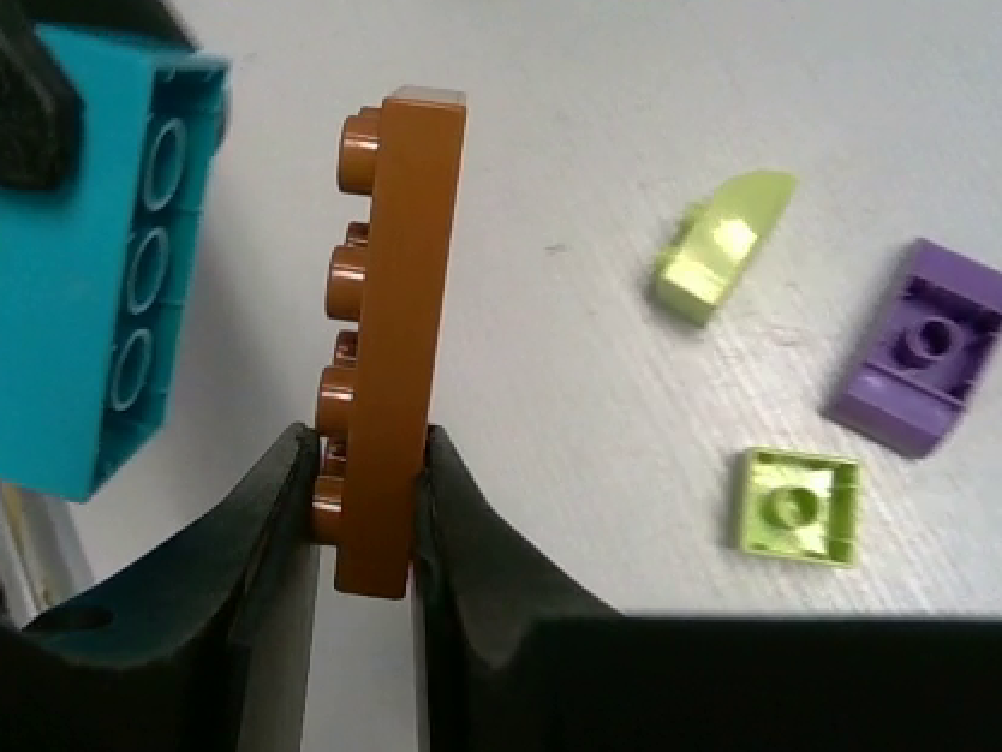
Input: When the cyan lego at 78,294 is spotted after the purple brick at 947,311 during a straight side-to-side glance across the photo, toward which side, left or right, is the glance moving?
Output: left
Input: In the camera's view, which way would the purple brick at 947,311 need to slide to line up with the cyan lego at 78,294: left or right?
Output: left
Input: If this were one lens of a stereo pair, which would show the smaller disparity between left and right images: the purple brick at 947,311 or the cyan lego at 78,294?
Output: the purple brick
